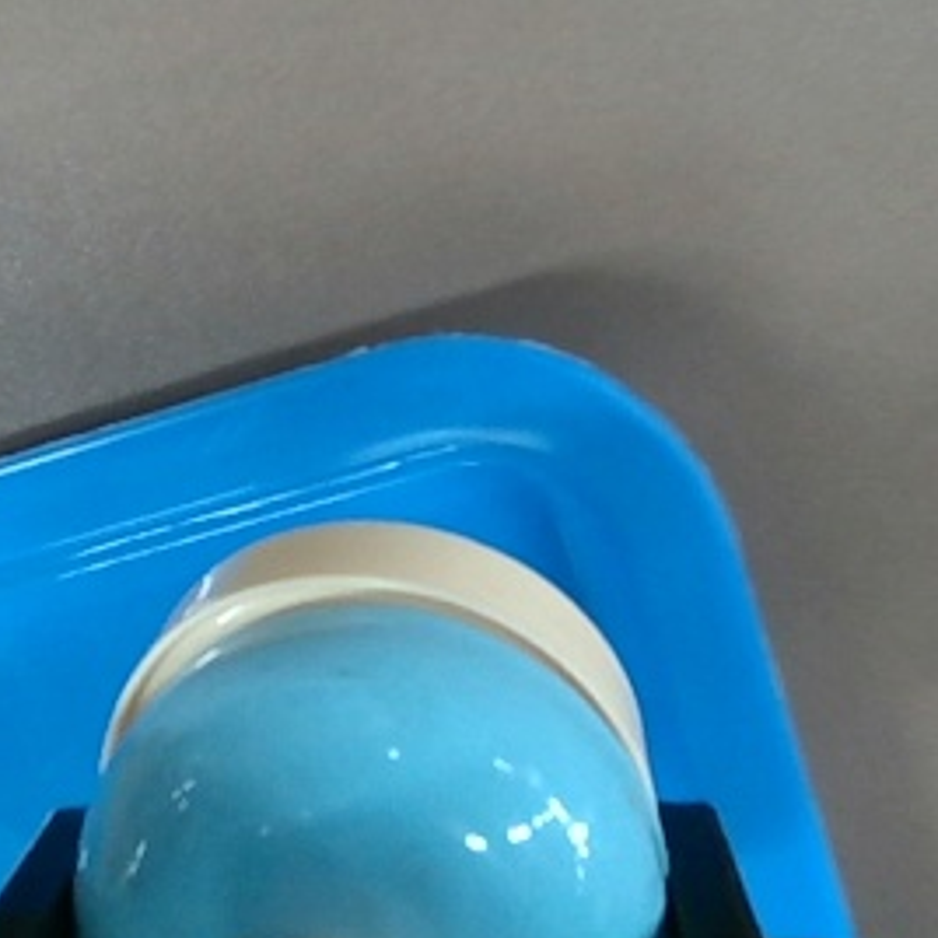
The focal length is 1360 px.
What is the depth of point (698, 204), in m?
0.199
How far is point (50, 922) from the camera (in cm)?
13.0
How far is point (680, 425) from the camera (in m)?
0.207
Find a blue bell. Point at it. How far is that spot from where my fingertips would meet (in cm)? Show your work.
Where the fingertips would meet: pixel (380, 862), depth: about 16.4 cm
Blue bell: pixel (369, 925), depth: about 11.7 cm
Forward = object depth - fingertip depth = 11.7 - 16.4 = -4.7 cm
Right of the fingertips: about 0.2 cm
Down from the fingertips: about -1.2 cm
Distance = sqrt(forward^2 + right^2 + down^2) = sqrt((-4.7)^2 + 0.2^2 + (-1.2)^2) = 4.9 cm
